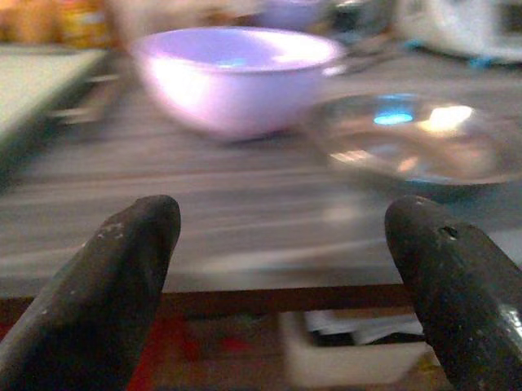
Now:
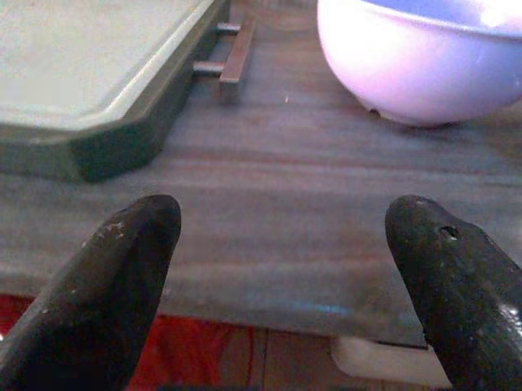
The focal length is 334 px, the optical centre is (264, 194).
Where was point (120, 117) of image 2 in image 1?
out of view
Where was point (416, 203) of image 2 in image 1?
on the gripper
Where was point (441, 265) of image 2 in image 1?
on the gripper
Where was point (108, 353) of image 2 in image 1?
on the gripper
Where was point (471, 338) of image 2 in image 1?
on the gripper
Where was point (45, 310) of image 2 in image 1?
on the gripper
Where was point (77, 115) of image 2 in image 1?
out of view
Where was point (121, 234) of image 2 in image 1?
on the gripper
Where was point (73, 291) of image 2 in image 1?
on the gripper
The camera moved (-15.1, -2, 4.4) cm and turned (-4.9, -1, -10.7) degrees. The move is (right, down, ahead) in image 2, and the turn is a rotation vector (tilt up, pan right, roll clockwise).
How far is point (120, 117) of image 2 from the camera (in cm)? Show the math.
Match in image 1: out of view, so can't triangulate
Depth ≈ 13.9 cm
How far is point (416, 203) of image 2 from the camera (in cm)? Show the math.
Match in image 1: it moves with the camera, so can't triangulate
Depth ≈ 9.3 cm
